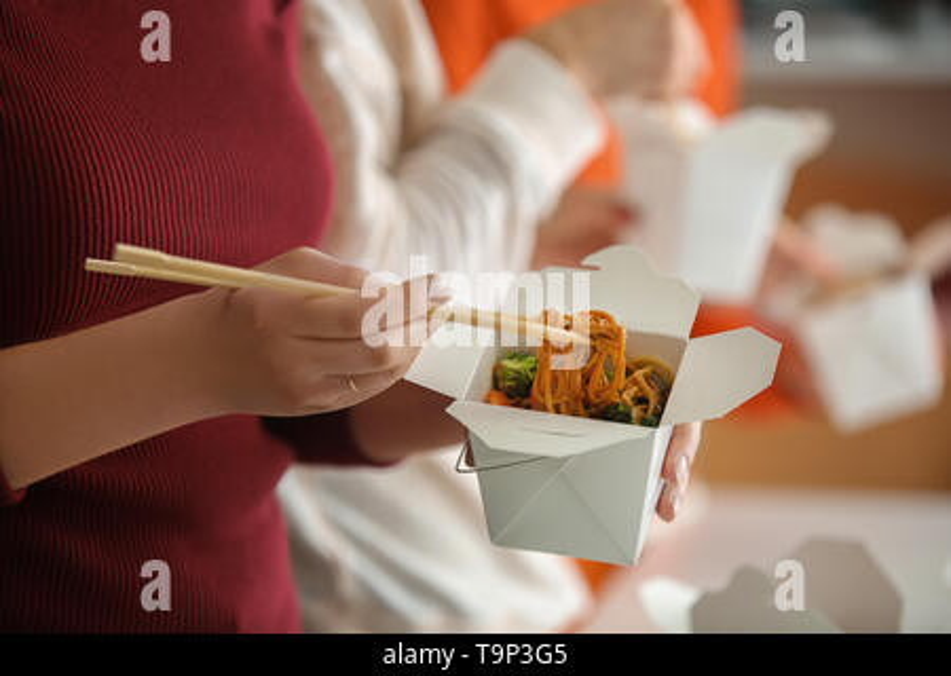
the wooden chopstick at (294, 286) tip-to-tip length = 8 inches
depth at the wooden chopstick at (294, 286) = 24 inches
